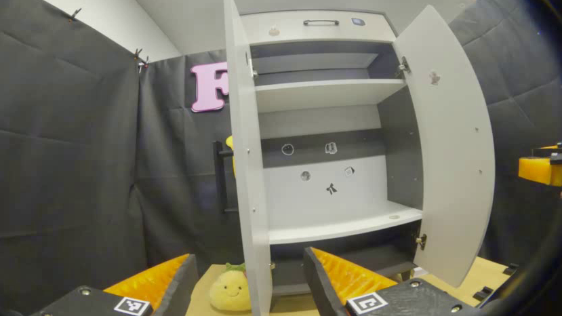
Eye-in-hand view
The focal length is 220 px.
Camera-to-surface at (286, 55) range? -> 20.0 centimeters.
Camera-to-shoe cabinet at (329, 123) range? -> 24.4 centimeters.
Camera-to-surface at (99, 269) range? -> 20.9 centimeters.
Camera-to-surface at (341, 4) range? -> 56.5 centimeters.
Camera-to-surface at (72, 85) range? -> 18.6 centimeters.
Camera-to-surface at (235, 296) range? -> 22.1 centimeters.
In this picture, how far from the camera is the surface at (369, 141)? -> 24.9 centimeters.
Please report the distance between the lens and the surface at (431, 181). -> 16.2 centimeters.
